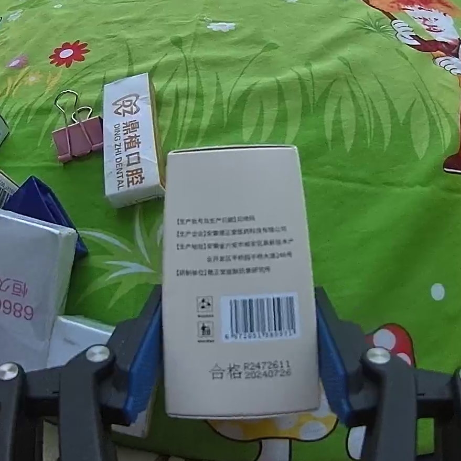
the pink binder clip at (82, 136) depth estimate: 0.173 m
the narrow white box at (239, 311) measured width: 0.049 m
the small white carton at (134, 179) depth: 0.154 m
